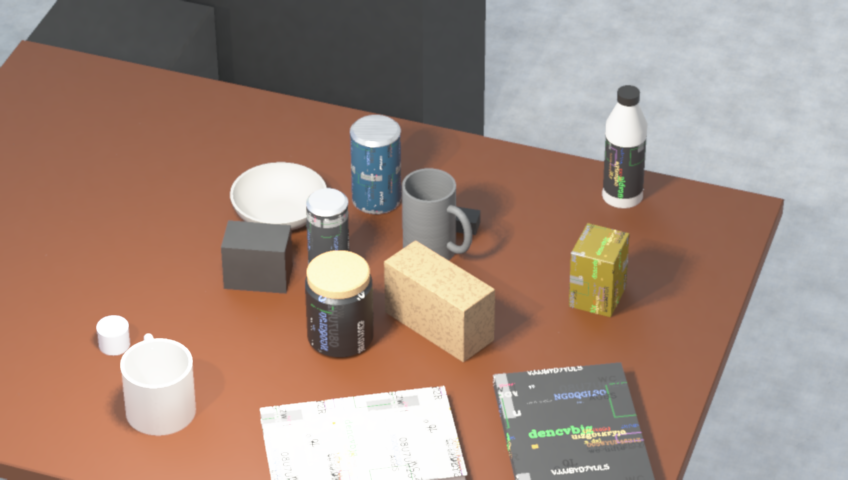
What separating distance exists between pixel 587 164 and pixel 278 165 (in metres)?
0.421

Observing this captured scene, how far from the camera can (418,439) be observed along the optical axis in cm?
316.3

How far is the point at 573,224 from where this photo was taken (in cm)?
349.6

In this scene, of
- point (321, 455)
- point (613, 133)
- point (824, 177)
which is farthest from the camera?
point (824, 177)

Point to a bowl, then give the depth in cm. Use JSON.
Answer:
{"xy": [275, 193], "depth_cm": 353.8}

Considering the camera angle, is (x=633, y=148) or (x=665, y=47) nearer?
(x=633, y=148)

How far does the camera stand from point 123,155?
361.1cm

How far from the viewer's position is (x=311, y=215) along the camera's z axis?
3.318 meters

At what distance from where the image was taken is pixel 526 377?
127.67 inches

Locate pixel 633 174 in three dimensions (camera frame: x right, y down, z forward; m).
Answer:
(0.277, -0.086, 3.488)

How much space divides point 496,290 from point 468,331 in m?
0.143

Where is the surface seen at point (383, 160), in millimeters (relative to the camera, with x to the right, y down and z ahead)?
(-53, -104, 3451)

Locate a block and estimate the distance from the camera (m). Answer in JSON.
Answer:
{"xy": [257, 257], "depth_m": 3.358}

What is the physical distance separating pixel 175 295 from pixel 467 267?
379 millimetres

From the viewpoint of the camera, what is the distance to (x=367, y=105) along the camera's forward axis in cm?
450.3

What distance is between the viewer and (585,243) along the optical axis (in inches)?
130.96

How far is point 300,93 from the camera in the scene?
4536 millimetres

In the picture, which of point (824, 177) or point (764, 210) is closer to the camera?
point (764, 210)

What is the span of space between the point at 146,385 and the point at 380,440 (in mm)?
287
